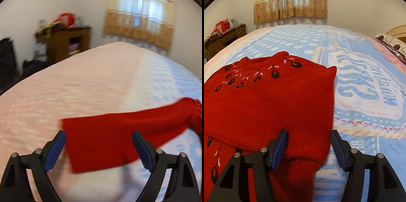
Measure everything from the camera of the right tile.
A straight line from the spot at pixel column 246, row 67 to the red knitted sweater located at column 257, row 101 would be 16 cm long.
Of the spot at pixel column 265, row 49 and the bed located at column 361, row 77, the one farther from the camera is the spot at pixel column 265, row 49.
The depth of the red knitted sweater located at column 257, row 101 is 14 cm.
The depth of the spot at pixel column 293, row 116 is 12 cm.
